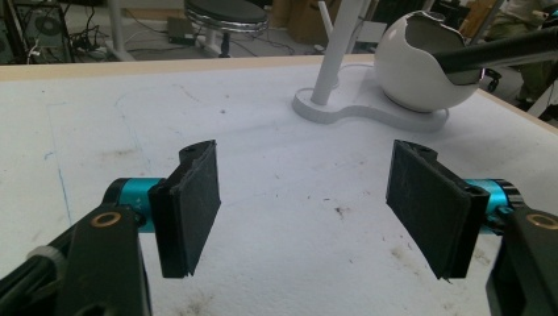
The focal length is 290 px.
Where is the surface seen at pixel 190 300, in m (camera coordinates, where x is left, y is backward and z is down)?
(0.048, -0.153, 0.077)

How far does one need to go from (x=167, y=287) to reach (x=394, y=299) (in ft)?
0.45

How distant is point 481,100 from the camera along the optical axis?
0.53m

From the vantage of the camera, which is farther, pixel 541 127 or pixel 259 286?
pixel 541 127

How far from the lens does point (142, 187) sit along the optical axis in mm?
79

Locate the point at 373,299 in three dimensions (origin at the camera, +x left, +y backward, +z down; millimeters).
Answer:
(-59, -177, 88)

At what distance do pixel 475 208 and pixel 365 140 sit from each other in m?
0.26

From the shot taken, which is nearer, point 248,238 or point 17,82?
point 248,238

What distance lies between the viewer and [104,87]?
28.5 centimetres

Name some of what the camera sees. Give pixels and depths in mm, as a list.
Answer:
- bowl [412,73]: 332 mm

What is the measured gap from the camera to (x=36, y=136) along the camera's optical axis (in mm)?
216

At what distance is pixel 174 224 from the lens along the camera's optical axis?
72 millimetres

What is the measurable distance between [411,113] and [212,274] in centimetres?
31.9

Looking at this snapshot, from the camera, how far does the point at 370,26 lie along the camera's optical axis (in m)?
2.21

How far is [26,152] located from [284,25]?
2840 mm

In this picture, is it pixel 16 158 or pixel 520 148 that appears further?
pixel 520 148

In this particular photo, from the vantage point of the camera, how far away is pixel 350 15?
27.4 centimetres

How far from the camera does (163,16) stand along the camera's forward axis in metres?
2.15
